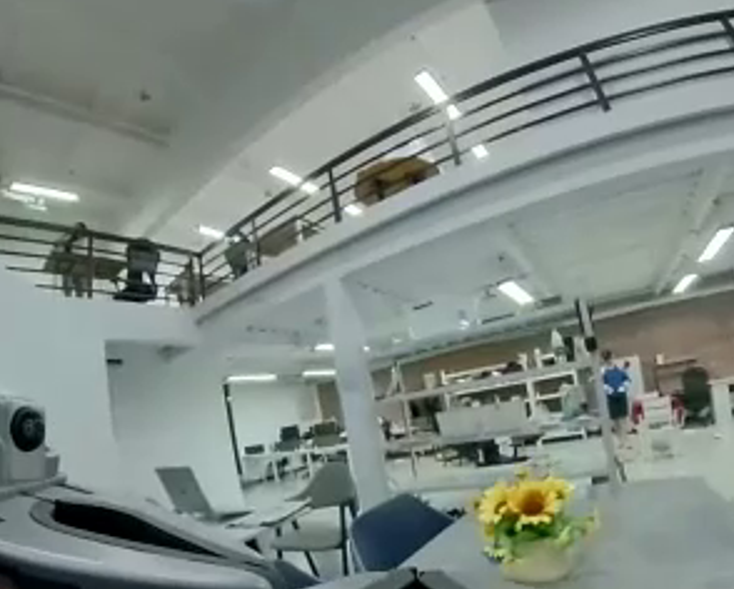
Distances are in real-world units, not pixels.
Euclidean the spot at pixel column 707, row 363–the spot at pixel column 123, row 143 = 10.5 metres.
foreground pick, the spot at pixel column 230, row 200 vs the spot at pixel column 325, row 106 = The spot at pixel column 325, row 106.
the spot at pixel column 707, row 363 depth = 5.2 metres.
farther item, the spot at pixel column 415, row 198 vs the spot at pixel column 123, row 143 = The spot at pixel column 123, row 143.
